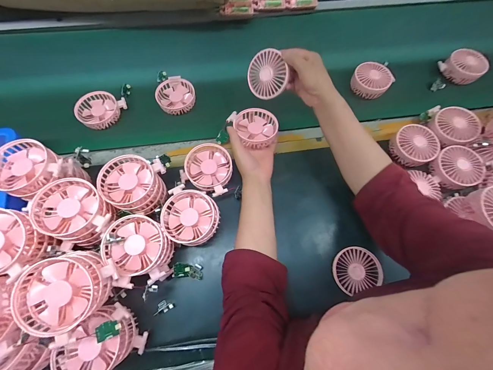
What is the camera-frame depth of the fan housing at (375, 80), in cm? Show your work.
Opposite edges: (350, 80), (394, 80)
Real span across the line of sight ≈ 10.9 cm
Span in pixels = 394 - 350 = 44 px
Focal length ≈ 240 px
Depth = focal length · real span / span in pixels = 240 · 10.9 / 44 = 59.5 cm
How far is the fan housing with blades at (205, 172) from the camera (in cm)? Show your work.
Opposite edges: (213, 143), (213, 196)
Real span across the line of sight ≈ 10.5 cm
Span in pixels = 196 - 143 = 53 px
Depth = focal length · real span / span in pixels = 240 · 10.5 / 53 = 47.5 cm
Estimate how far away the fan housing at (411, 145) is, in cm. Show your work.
Opposite edges: (389, 145), (440, 145)
Real span across the line of sight ≈ 11.1 cm
Span in pixels = 440 - 389 = 51 px
Depth = focal length · real span / span in pixels = 240 · 11.1 / 51 = 52.2 cm
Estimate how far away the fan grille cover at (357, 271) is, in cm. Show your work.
Opposite edges: (333, 277), (378, 261)
Real span across the line of sight ≈ 9.1 cm
Span in pixels = √((378 - 333)² + (277 - 261)²) = 48 px
Depth = focal length · real span / span in pixels = 240 · 9.1 / 48 = 45.5 cm
